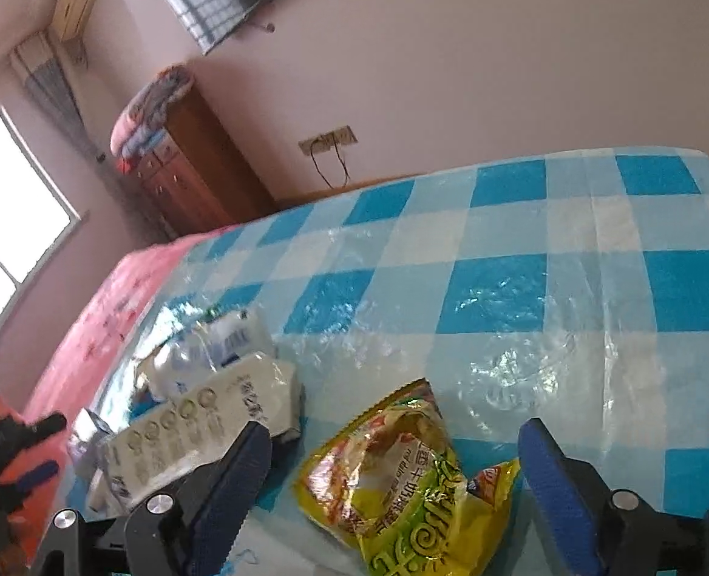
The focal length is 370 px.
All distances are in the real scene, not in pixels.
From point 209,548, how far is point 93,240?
9.936 feet

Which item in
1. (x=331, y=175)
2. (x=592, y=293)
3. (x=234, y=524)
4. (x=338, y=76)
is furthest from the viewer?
(x=331, y=175)

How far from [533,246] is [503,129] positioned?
1.188 meters

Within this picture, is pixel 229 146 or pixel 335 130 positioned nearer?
pixel 335 130

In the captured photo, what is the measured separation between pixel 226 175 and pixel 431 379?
209.5 centimetres

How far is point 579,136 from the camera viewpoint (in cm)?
101.6

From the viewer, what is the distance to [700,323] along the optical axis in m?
0.115

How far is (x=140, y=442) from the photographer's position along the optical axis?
0.181 m

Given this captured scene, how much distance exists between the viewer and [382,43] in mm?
1145

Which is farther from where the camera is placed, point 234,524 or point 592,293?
point 592,293

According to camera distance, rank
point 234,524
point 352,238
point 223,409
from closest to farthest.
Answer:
point 234,524 < point 223,409 < point 352,238

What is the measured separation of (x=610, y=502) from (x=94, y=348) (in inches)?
47.79

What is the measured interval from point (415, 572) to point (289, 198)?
2184 mm

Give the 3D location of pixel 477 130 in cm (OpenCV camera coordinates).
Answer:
(43.0, -58.9, 123.3)

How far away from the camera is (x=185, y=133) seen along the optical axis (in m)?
1.770

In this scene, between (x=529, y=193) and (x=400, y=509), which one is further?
(x=529, y=193)

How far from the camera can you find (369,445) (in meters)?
0.126

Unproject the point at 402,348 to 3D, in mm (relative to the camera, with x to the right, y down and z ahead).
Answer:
(25, 32, 195)

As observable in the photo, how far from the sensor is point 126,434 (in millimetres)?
185

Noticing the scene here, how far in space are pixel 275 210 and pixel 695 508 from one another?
7.648 feet

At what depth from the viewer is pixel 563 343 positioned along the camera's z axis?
0.150m

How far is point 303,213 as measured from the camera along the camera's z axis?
1.278 feet

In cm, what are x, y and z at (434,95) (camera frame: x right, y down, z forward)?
(27.1, -71.0, 121.7)
